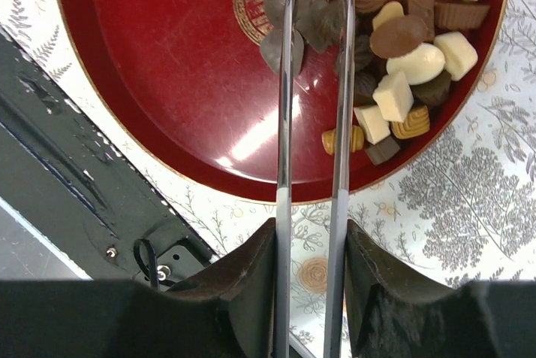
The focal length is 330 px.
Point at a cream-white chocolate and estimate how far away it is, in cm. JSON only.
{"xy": [461, 56], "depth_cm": 21.8}
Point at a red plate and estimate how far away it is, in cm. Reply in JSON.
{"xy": [180, 74], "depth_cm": 25.5}
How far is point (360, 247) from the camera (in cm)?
10.3
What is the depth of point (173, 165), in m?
0.257
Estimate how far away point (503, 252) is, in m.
0.295
